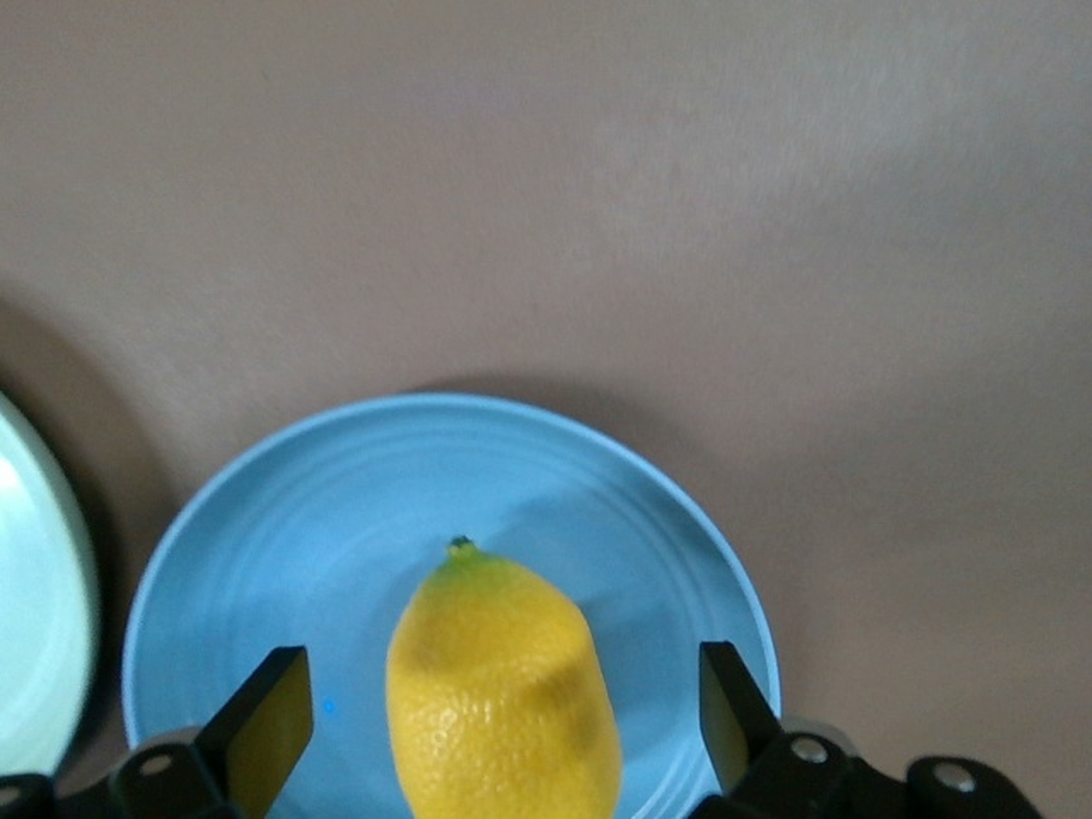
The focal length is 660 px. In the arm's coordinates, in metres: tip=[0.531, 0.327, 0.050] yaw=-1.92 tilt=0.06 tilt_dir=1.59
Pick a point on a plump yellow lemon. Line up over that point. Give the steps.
Plump yellow lemon: pixel (499, 707)
Going straight down, the gripper lands at: (506, 652)
Error right in the picture ~ 0.000 m
Error up in the picture ~ -0.008 m
Picture right, in the arm's axes = (cos(yaw), sin(yaw)) = (cos(-1.92), sin(-1.92)) = (-0.342, -0.940)
Picture up, in the arm's axes = (-sin(yaw), cos(yaw)) = (0.940, -0.342)
Move = error right * picture right + error up * picture up = 0.000 * (-0.342, -0.940) + (-0.008) * (0.940, -0.342) = (-0.008, 0.003) m
New position = tip + move = (0.531, 0.327) + (-0.008, 0.003) = (0.523, 0.330) m
Distance to move = sqrt((-0.008)**2 + 0.003**2) = 0.009 m
Already lined up (within 0.02 m)? 0.009 < 0.02, so yes
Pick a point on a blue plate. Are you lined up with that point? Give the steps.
Blue plate: pixel (309, 545)
Going straight down, the gripper lands at: (506, 652)
Error right in the picture ~ -0.065 m
Error up in the picture ~ 0.015 m
Picture right, in the arm's axes = (cos(yaw), sin(yaw)) = (cos(-1.92), sin(-1.92)) = (-0.342, -0.940)
Picture up, in the arm's axes = (-sin(yaw), cos(yaw)) = (0.940, -0.342)
Move = error right * picture right + error up * picture up = -0.065 * (-0.342, -0.940) + 0.015 * (0.940, -0.342) = (0.036, 0.056) m
New position = tip + move = (0.531, 0.327) + (0.036, 0.056) = (0.567, 0.383) m
Distance to move = sqrt(0.036**2 + 0.056**2) = 0.067 m
Lined up (within 0.02 m)? 0.067 >= 0.02, so no
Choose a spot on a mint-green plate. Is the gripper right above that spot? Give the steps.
Mint-green plate: pixel (46, 563)
Going straight down, the gripper lands at: (506, 652)
Error right in the picture ~ -0.152 m
Error up in the picture ~ 0.008 m
Picture right, in the arm's axes = (cos(yaw), sin(yaw)) = (cos(-1.92), sin(-1.92)) = (-0.342, -0.940)
Picture up, in the arm's axes = (-sin(yaw), cos(yaw)) = (0.940, -0.342)
Move = error right * picture right + error up * picture up = -0.152 * (-0.342, -0.940) + 0.008 * (0.940, -0.342) = (0.060, 0.140) m
New position = tip + move = (0.531, 0.327) + (0.060, 0.140) = (0.591, 0.467) m
Distance to move = sqrt(0.060**2 + 0.140**2) = 0.152 m
Lined up (within 0.02 m)? 0.152 >= 0.02, so no
